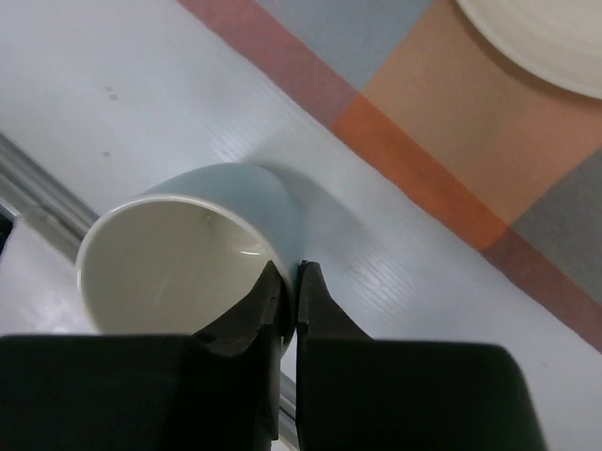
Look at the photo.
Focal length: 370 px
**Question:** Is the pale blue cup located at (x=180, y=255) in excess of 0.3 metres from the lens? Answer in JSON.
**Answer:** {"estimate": false}

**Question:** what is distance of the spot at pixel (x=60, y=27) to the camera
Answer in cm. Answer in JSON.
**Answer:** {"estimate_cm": 22.3}

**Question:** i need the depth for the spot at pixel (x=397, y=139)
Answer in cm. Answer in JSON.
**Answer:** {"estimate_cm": 19.2}

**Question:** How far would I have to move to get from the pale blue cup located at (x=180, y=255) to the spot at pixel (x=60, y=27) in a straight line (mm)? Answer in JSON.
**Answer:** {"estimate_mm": 163}

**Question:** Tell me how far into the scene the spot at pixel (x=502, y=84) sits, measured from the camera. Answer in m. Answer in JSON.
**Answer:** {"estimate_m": 0.172}

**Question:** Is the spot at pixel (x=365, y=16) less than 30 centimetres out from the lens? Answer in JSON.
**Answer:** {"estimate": true}

